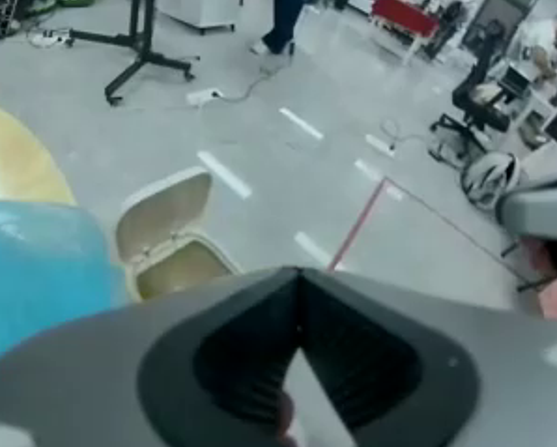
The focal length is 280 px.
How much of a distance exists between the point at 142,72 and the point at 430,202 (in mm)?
1963

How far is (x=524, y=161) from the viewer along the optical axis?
1556mm

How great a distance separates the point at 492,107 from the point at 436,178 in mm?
904

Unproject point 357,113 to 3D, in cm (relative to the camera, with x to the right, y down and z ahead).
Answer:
(61.9, -82.5, 199.5)

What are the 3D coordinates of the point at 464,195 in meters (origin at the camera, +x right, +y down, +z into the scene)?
(1.331, -0.128, 1.820)

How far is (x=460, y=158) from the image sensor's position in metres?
2.101

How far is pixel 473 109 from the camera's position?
1.943 meters

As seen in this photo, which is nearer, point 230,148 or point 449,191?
point 230,148

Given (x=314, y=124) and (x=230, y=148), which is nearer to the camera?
(x=230, y=148)

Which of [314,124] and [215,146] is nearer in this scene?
[215,146]

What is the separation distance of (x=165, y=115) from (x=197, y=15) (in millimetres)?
1206

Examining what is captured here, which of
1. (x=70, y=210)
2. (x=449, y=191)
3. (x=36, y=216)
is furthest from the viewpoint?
(x=449, y=191)

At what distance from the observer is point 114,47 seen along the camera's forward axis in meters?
1.482

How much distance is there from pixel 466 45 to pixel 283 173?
19.984ft

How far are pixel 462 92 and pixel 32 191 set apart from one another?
2741 millimetres

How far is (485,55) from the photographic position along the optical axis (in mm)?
1740

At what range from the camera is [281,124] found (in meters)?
1.600

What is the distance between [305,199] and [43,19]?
2292 mm

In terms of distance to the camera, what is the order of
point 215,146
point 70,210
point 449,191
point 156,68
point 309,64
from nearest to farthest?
point 70,210
point 215,146
point 156,68
point 449,191
point 309,64

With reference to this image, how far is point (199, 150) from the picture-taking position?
4.231 ft

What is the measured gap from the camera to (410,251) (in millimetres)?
1372

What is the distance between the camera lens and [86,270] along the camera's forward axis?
0.172 m

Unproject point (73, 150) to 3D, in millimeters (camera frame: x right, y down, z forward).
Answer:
(-883, -254, 1045)
